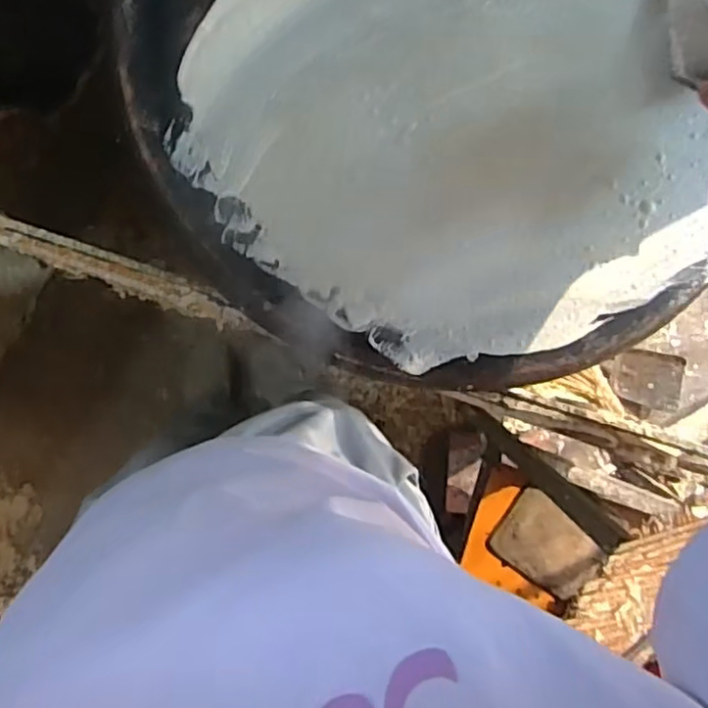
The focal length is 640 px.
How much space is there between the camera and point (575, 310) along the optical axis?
1.866 feet

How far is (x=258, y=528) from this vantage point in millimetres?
333

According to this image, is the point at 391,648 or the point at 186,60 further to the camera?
the point at 186,60

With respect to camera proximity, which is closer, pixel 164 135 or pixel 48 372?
pixel 164 135

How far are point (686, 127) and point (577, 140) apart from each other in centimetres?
10.9

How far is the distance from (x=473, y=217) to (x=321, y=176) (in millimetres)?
137

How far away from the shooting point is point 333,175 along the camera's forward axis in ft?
1.712

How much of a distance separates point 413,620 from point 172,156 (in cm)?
40.8

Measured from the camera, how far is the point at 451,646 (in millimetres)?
230

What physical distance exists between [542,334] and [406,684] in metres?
0.395

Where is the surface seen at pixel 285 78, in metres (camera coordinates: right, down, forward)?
(-0.058, -0.235, 0.505)

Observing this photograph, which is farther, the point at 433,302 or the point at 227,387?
the point at 227,387

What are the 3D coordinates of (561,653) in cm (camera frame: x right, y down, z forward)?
(6.6, 9.2, 22.5)

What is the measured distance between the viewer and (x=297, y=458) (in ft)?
1.527

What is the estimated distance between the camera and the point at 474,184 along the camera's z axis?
53.8cm

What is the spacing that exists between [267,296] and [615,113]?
34.4 centimetres

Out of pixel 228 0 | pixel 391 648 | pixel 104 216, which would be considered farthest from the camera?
pixel 104 216

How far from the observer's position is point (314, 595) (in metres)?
0.269

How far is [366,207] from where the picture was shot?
0.529m

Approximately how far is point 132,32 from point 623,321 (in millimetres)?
497

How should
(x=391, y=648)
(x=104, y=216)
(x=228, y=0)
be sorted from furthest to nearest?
1. (x=104, y=216)
2. (x=228, y=0)
3. (x=391, y=648)

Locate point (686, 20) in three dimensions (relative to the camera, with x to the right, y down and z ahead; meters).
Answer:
(0.297, -0.298, 0.523)

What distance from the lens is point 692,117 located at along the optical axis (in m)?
0.550
